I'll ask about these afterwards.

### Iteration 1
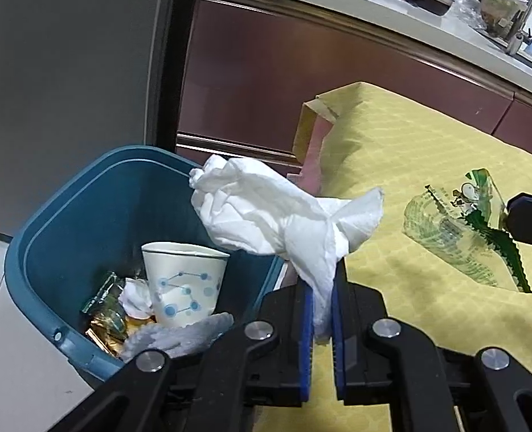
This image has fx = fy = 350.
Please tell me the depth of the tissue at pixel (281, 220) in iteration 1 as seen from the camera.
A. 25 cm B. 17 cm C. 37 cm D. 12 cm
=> D

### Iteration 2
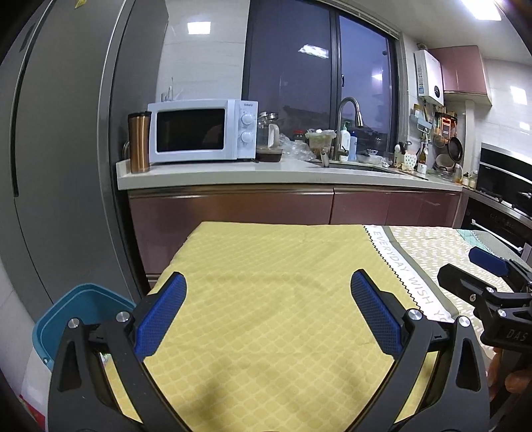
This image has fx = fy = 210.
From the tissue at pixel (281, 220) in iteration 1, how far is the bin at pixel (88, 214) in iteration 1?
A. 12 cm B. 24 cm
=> B
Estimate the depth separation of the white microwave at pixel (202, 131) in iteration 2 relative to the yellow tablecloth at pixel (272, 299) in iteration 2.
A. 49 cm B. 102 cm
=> A
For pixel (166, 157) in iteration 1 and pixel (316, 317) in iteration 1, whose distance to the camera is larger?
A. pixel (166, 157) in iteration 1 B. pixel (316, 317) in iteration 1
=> A
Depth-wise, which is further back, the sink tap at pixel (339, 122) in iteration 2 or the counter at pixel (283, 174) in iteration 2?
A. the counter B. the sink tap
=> B
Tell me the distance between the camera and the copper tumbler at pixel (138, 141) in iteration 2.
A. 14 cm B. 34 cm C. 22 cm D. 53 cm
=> D
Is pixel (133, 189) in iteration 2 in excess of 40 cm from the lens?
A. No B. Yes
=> B
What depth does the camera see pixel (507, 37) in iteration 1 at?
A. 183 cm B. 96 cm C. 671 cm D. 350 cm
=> B
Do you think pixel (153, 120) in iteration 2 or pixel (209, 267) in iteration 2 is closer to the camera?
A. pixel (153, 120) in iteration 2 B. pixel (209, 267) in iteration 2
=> B
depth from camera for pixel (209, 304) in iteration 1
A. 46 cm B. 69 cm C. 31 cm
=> C
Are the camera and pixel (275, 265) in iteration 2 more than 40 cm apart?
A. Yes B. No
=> B
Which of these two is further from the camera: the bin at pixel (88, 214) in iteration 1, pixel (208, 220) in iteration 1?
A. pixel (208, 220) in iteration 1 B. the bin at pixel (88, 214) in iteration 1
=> B
